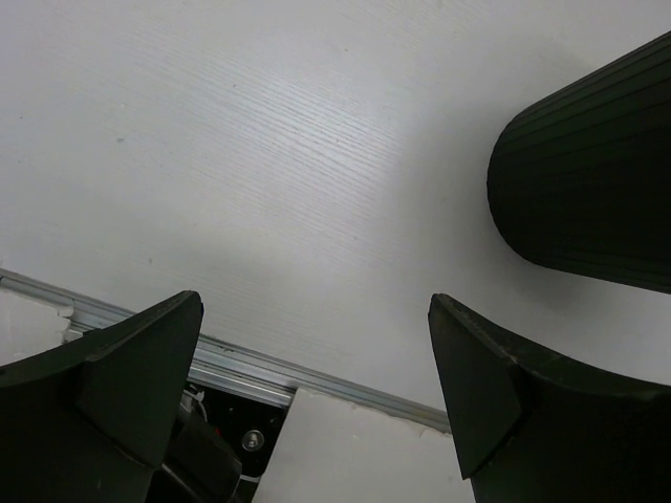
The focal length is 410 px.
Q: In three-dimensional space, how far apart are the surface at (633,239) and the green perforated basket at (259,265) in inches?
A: I can't spot any green perforated basket.
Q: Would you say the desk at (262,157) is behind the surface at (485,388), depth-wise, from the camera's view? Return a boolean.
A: true
